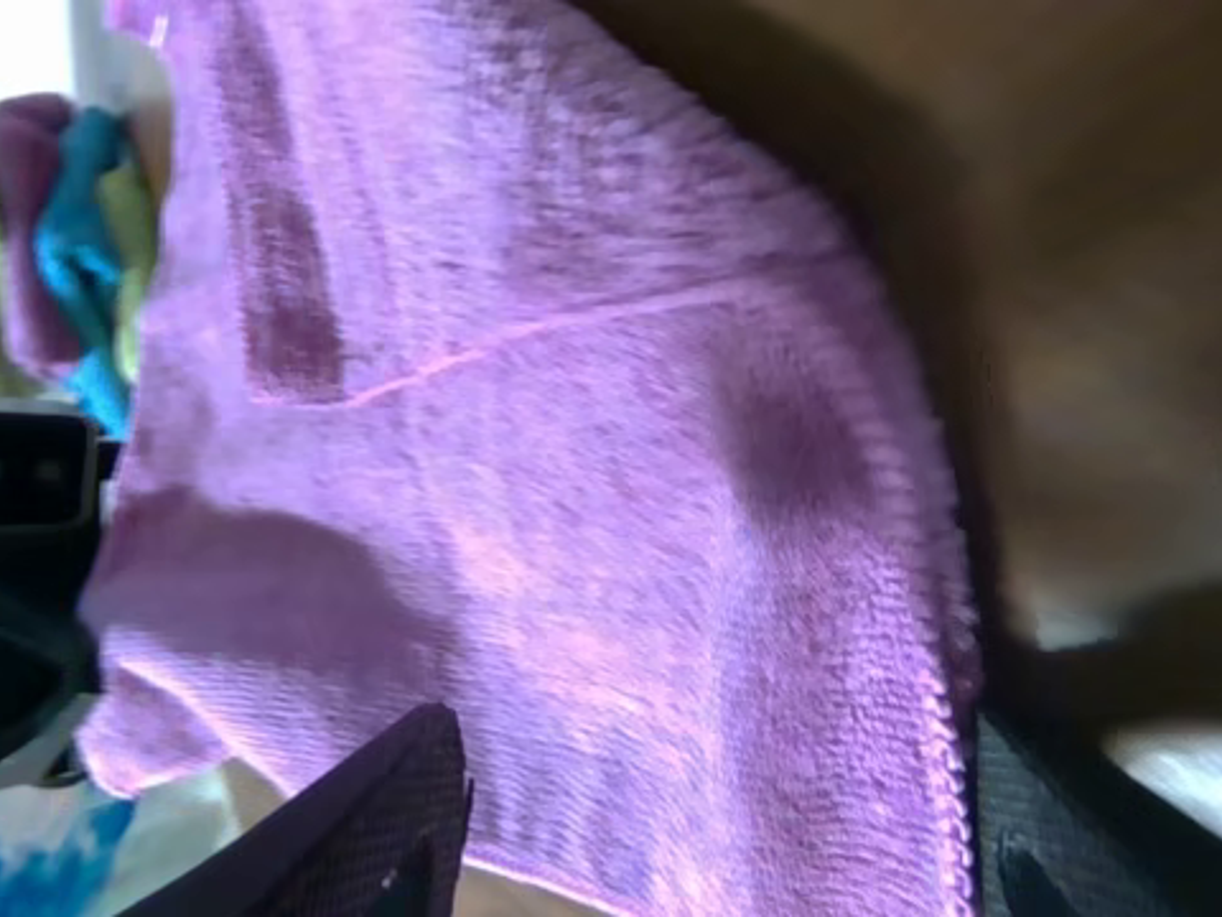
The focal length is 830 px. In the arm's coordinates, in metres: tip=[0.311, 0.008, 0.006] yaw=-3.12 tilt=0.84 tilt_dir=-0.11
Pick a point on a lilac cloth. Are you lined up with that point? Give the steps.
Lilac cloth: at (533, 480)
Spot straight below the gripper: (822, 686)
Gap right in the picture ≈ -0.071 m
Gap up in the picture ≈ 0.009 m
Picture right, in the arm's axes = (cos(yaw), sin(yaw)) = (cos(-3.12), sin(-3.12)) = (-1.000, -0.022)
Picture up, in the arm's axes = (-sin(yaw), cos(yaw)) = (0.022, -1.000)
Move = gap right · picture right + gap up · picture up = -0.071 · (-1.000, -0.022) + 0.009 · (0.022, -1.000) = (0.071, -0.007) m
New position = tip + move = (0.311, 0.008) + (0.071, -0.007) = (0.382, 0.001) m
Distance to move = √(0.071² + (-0.007)²) = 0.071 m
Lined up (within 0.02 m)? 0.071 ≥ 0.02, so no
